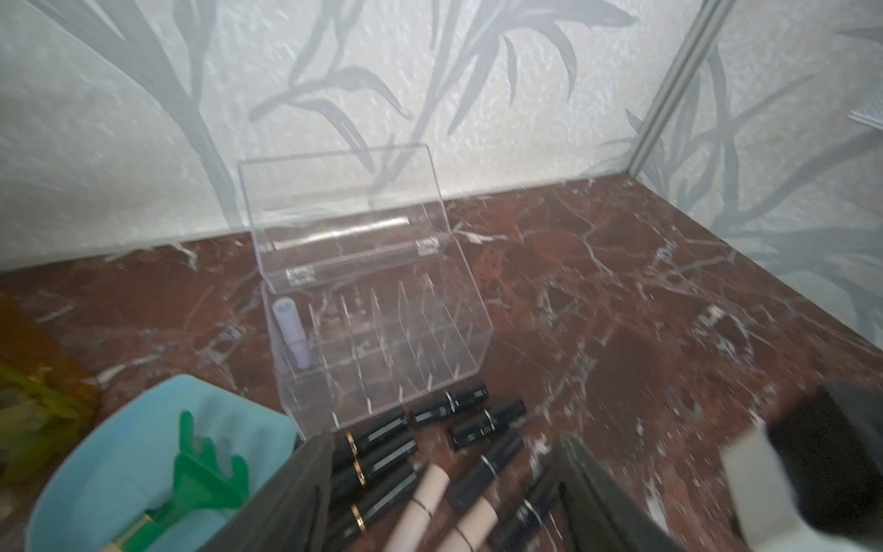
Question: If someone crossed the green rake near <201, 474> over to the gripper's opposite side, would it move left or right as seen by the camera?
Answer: right

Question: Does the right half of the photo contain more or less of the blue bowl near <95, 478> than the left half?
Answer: less

